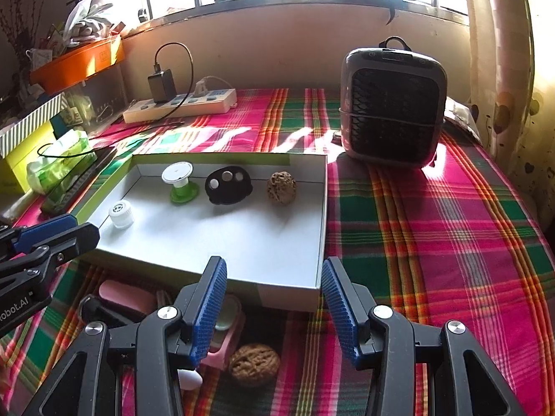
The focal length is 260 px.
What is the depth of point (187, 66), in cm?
56.2
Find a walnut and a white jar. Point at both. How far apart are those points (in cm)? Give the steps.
Walnut: pixel (281, 187), depth ~ 23.1 cm
White jar: pixel (121, 214), depth ~ 23.0 cm
Difference across the image ~ 16.4 cm
Depth difference = 23.1 - 23.0 = 0.1 cm
Total distance = sqrt(difference across the image**2 + depth difference**2) = sqrt(16.4**2 + 0.1**2) = 16.4 cm
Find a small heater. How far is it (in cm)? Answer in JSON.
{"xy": [392, 110], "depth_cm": 23.1}
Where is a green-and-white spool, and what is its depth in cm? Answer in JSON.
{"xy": [180, 181], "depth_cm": 25.3}
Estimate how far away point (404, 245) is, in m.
0.196
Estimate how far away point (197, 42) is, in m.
0.521
